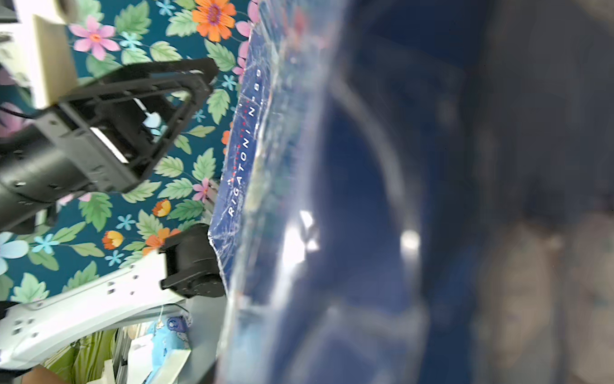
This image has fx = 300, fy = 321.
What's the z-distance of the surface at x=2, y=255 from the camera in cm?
around 65.9 centimetres

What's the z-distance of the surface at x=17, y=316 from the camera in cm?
around 45.5 centimetres

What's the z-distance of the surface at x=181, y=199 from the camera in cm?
around 80.2 centimetres

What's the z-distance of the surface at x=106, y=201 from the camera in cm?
around 71.8 centimetres

